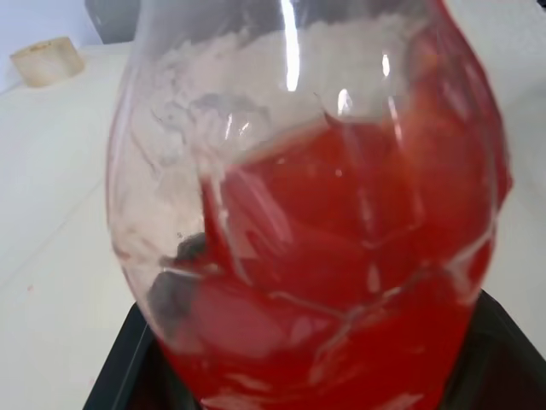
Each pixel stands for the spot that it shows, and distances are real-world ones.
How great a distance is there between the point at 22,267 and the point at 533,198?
0.314 meters

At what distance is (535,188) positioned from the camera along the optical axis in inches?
6.90

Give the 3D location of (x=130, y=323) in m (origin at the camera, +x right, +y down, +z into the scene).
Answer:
(-0.029, 0.024, 0.067)

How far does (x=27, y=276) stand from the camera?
0.220 m

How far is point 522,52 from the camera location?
0.281 meters

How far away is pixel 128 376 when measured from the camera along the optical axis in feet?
0.189

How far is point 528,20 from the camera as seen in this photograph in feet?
1.060

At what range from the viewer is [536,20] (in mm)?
320

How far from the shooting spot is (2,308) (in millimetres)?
203

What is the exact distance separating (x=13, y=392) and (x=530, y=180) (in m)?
0.284

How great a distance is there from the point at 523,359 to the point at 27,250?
285mm

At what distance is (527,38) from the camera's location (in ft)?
0.977

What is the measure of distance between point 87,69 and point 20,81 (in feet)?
0.433

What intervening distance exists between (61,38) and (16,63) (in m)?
0.080

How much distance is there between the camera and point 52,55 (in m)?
0.521

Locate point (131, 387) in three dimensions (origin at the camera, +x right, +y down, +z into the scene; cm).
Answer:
(-2.4, 3.1, 5.7)

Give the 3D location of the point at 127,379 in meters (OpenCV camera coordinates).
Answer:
(-0.025, 0.030, 0.057)
